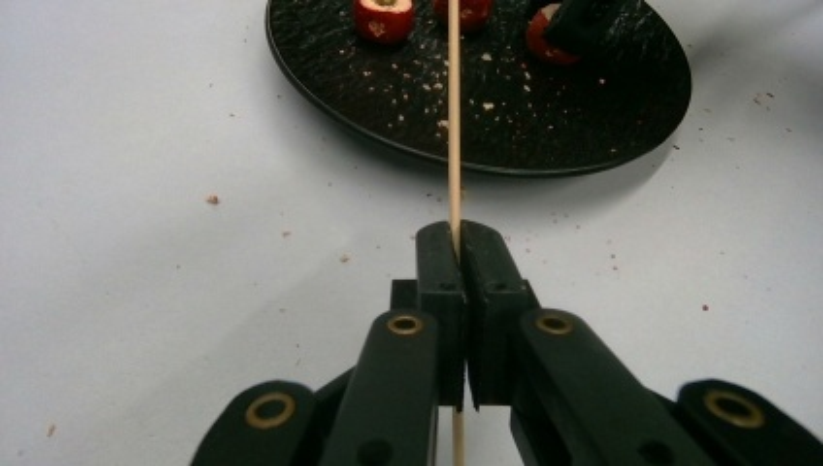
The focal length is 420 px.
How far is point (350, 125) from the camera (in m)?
0.157
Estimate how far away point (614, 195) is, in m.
0.183
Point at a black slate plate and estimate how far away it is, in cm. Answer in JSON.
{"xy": [558, 121], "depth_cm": 18.9}
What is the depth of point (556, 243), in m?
0.165
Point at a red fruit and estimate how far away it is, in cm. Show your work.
Position in the image: (373, 22)
Endpoints: (356, 22), (412, 22)
Size in the image = 412 - 356 = 56 px
Physical size ≈ 2.7 cm
Depth = focal length · physical size / size in the image = 420 · 2.7 / 56 = 20.2 cm
